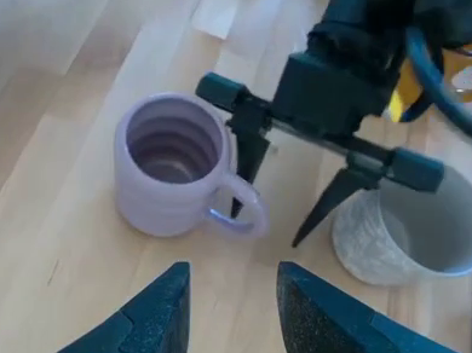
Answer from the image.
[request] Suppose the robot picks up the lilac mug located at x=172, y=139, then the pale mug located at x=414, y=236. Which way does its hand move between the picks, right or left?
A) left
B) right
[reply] B)
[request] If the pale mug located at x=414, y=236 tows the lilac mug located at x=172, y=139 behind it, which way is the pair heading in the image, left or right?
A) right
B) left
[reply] A)
